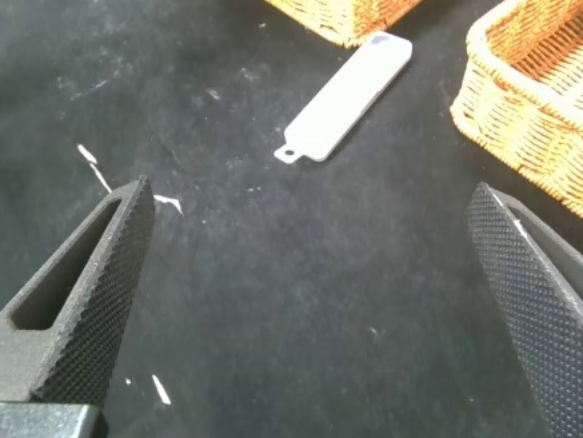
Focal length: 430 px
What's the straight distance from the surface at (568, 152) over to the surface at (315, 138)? approximately 161mm
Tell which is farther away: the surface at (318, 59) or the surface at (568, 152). the surface at (318, 59)
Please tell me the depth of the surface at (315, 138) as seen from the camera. approximately 325mm
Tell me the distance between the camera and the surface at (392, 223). approximately 288mm
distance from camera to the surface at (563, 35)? approximately 324mm
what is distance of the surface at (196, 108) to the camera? approximately 366mm
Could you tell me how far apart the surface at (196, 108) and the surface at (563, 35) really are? approximately 289mm
